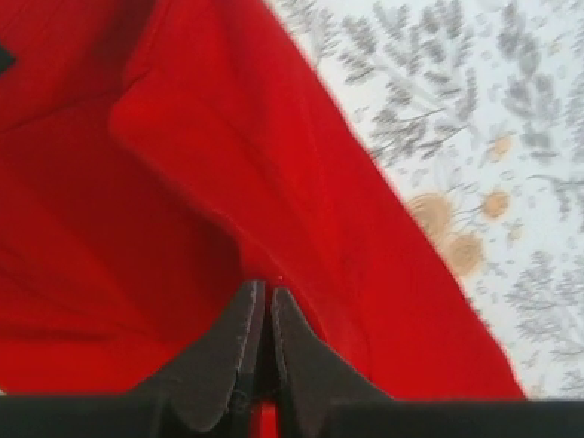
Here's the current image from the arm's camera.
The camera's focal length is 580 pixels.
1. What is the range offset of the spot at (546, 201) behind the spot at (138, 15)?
142 millimeters
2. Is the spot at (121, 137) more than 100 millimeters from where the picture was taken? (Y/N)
Y
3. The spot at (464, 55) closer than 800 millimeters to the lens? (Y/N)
Y
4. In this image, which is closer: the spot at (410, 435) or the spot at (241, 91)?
The spot at (410, 435)
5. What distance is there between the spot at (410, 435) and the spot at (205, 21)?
258 millimeters
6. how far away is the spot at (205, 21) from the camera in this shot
265 millimeters
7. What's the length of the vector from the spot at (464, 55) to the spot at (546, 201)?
124 millimeters
